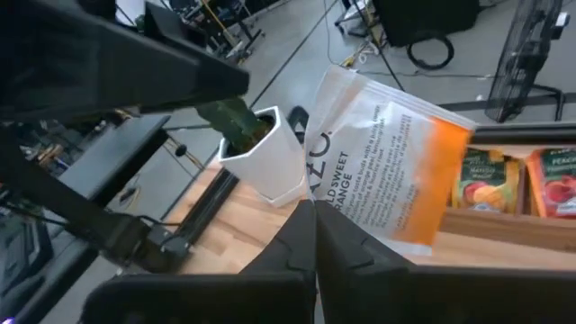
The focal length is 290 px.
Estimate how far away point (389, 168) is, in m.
0.12
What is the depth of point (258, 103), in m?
3.19
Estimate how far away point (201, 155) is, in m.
3.06
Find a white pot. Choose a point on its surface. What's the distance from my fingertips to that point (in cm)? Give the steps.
Where the fingertips would meet: at (313, 213), depth ≈ 10.9 cm
White pot: at (265, 154), depth ≈ 48.0 cm
Ahead = object depth − fingertip depth = 48.0 − 10.9 = 37.1 cm
Right of the fingertips ≈ -4.3 cm
Down from the fingertips ≈ -3.4 cm
Distance = √(ahead² + right² + down²) = √(37.1² + (-4.3)² + (-3.4)²) = 37.5 cm
